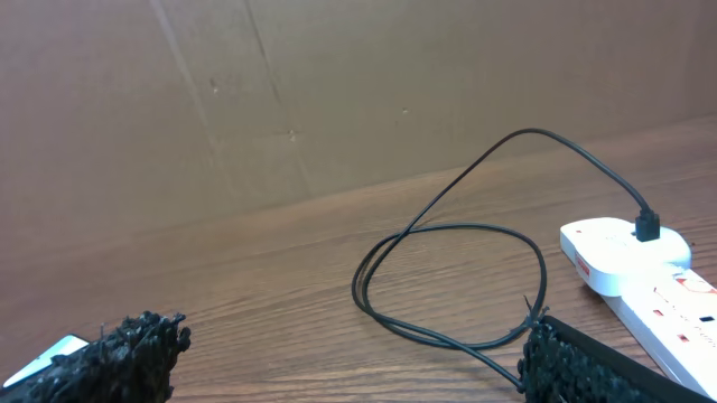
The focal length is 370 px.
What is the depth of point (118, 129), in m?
0.638
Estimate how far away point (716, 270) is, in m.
0.299
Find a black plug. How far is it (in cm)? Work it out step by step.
Position in the image: (648, 219)
Opposite edges: (647, 209), (647, 240)
Apparent size = 240 - 209 = 31 px
Real size ~ 2.3 cm
Depth = focal length * real size / apparent size = 370 * 2.3 / 31 = 27.5 cm
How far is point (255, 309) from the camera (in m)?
0.414
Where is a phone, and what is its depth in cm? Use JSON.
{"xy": [63, 345], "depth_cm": 43.0}
